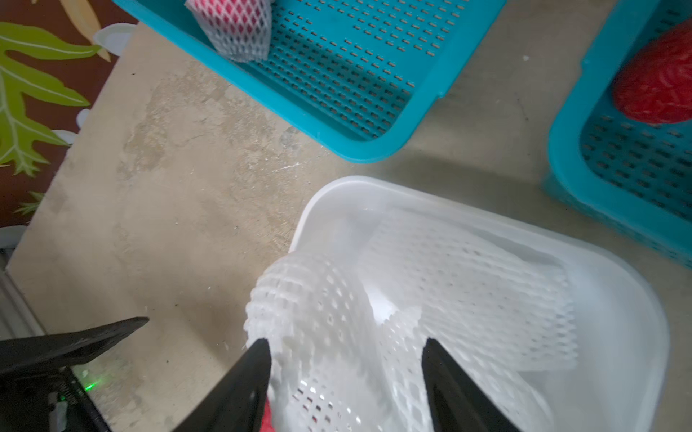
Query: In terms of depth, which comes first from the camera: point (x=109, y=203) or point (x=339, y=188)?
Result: point (x=339, y=188)
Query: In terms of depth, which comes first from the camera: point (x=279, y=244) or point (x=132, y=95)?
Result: point (x=279, y=244)
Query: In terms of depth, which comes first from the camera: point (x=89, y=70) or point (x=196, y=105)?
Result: point (x=196, y=105)
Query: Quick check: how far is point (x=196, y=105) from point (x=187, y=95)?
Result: 0.025 metres
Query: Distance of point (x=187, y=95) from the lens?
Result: 0.343 metres
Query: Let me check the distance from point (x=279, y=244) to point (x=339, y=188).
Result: 0.118 metres
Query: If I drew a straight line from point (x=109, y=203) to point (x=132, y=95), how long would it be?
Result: 0.156 metres
